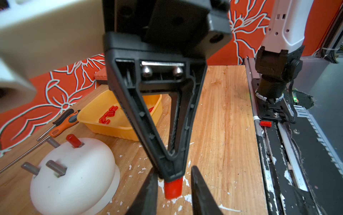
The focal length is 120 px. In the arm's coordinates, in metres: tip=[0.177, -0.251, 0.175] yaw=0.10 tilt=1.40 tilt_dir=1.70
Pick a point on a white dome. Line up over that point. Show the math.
White dome: at (74, 171)
Where the gripper would land: (173, 172)
Offset right in the picture ≈ -0.162 m
Offset up in the picture ≈ 0.042 m
Picture right, in the arm's axes = (cos(yaw), sin(yaw)) = (cos(0.10), sin(0.10)) = (0.995, 0.100)
Picture up, in the arm's axes = (-sin(yaw), cos(yaw)) = (-0.100, 0.995)
Move = offset right * picture right + offset up * picture up = -0.162 * (0.995, 0.100) + 0.042 * (-0.100, 0.995) = (-0.165, 0.026) m
New position = tip + move = (0.177, -0.251) + (-0.165, 0.026) = (0.012, -0.225) m
Distance to move = sqrt((-0.165)^2 + 0.026^2) = 0.167 m
Already lined up (within 0.02 m)? 0.167 >= 0.02, so no
